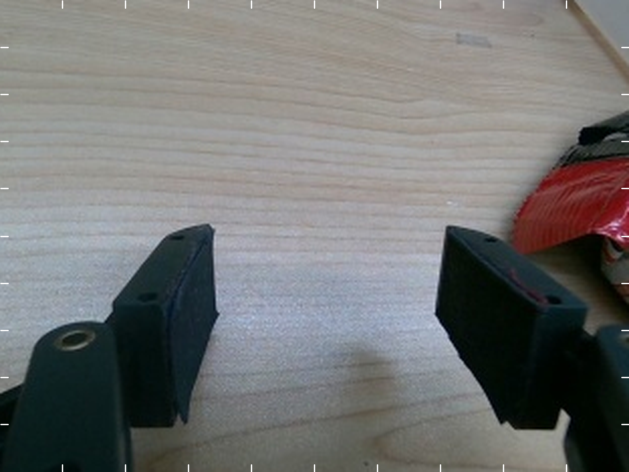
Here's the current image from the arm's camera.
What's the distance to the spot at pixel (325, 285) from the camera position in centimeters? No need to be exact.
12 centimetres
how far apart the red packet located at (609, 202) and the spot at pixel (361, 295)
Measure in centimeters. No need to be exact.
7 centimetres
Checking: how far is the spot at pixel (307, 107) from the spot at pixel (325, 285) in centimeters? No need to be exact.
7 centimetres
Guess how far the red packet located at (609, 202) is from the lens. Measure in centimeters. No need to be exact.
13 centimetres
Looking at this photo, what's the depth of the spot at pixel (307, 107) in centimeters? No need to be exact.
17 centimetres
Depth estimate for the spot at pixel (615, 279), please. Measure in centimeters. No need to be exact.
14 centimetres
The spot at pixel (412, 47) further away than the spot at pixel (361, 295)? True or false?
true
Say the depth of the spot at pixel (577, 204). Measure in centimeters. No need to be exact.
14 centimetres
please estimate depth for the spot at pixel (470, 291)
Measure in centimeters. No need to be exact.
9 centimetres
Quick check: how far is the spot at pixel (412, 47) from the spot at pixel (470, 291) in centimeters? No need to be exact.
16 centimetres
